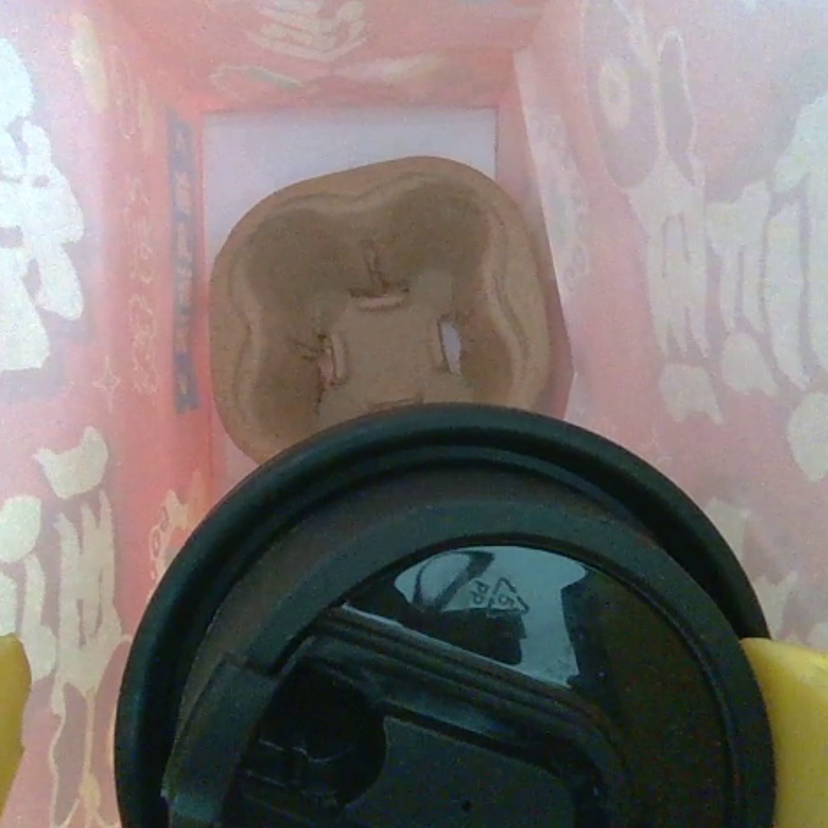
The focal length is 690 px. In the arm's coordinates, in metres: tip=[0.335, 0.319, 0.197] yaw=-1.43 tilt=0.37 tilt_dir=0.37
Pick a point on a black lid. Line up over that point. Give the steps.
Black lid: at (458, 622)
Where the gripper would land: (379, 672)
Gap right in the image ≈ 0.010 m
Gap up in the image ≈ 0.012 m
Image right, in the arm's axes = (cos(yaw), sin(yaw)) = (cos(-1.43), sin(-1.43)) = (0.140, -0.990)
Image up, in the arm's axes = (-sin(yaw), cos(yaw)) = (0.990, 0.140)
Move = gap right × image right + gap up × image up = 0.010 × (0.140, -0.990) + 0.012 × (0.990, 0.140) = (0.013, -0.008) m
Target = tip + move = (0.335, 0.319) + (0.013, -0.008) = (0.348, 0.311) m
Distance to move = √(0.013² + (-0.008)²) = 0.015 m
Already lined up (within 0.02 m)? 0.015 < 0.02, so yes
